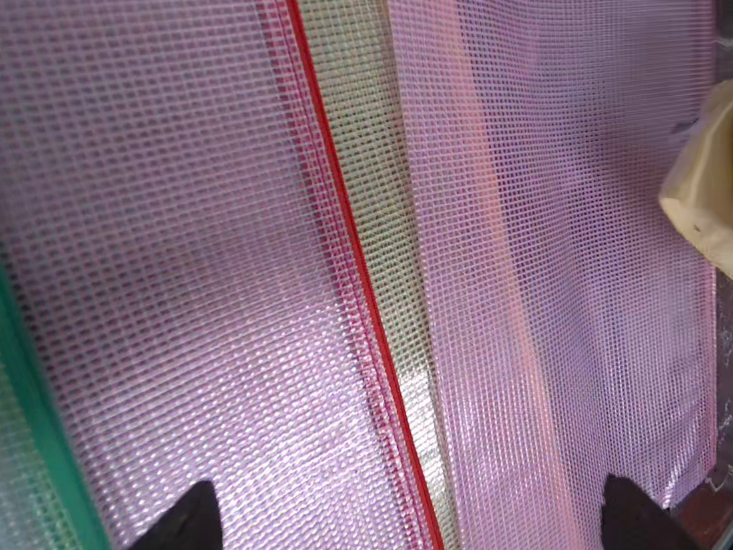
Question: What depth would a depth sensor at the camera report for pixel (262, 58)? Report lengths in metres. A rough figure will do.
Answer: 0.15 metres

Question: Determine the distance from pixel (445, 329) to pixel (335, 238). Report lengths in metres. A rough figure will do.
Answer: 0.07 metres

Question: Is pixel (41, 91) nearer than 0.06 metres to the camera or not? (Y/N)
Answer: N

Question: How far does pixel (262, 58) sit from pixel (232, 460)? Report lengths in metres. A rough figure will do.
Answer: 0.13 metres

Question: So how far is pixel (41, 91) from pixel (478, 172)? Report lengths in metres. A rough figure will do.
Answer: 0.16 metres

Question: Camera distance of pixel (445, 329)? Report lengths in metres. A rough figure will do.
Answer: 0.20 metres

